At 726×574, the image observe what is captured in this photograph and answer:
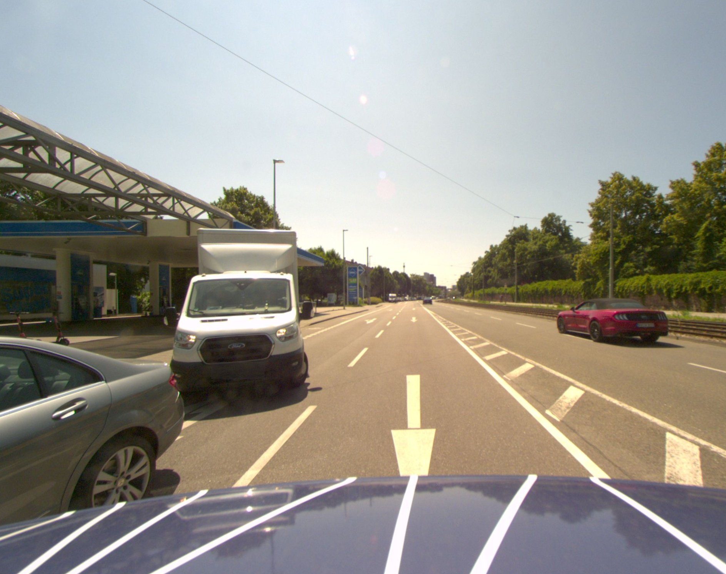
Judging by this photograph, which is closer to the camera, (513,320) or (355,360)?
(355,360)

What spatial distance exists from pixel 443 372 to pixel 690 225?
36.5m

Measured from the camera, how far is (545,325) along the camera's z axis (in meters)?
17.5

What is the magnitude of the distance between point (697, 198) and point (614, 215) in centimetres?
683

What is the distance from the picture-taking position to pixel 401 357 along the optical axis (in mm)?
9618

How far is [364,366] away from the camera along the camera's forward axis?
8.77m

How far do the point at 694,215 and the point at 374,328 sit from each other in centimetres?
3244

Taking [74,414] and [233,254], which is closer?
[74,414]

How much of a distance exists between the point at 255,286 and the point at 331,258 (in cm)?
6289

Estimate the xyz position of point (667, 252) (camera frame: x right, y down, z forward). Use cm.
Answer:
(3053, -352, 3113)

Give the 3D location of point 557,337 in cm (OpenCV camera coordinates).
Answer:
(741, 191, 1229)

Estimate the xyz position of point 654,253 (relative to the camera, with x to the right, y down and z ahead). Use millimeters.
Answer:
(29205, -3423, 31279)

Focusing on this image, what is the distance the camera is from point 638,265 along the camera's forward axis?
1293 inches

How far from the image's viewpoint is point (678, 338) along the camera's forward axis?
7.48 m

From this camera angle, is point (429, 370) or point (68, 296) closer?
point (429, 370)

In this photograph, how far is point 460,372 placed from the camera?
7.35 metres

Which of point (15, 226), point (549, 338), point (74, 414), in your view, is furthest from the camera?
point (15, 226)

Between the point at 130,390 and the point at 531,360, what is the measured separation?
7908mm

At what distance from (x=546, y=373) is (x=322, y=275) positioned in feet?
197

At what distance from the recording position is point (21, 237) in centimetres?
2055

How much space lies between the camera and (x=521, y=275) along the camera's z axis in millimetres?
70683

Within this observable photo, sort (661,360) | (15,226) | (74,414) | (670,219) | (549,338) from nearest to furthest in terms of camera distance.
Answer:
(74,414), (661,360), (549,338), (15,226), (670,219)

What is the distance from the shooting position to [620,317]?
889cm
